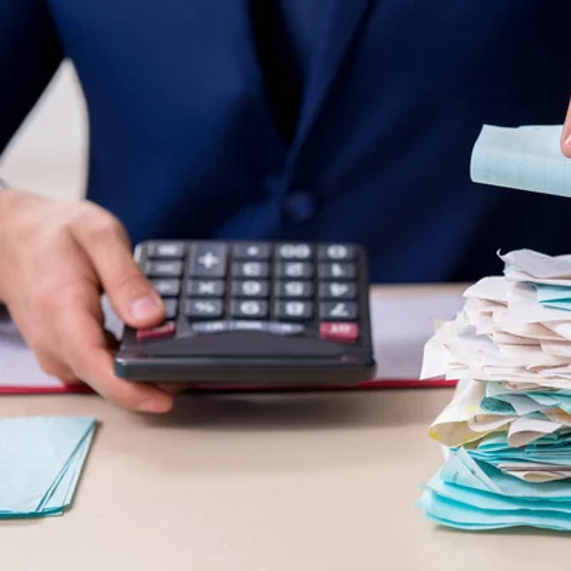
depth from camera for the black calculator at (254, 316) Approximately 87 centimeters.
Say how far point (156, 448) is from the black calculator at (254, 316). Just about 10 centimeters.
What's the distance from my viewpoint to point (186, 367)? 83 centimeters, roughly.
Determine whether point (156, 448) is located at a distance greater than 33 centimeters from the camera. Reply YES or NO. YES
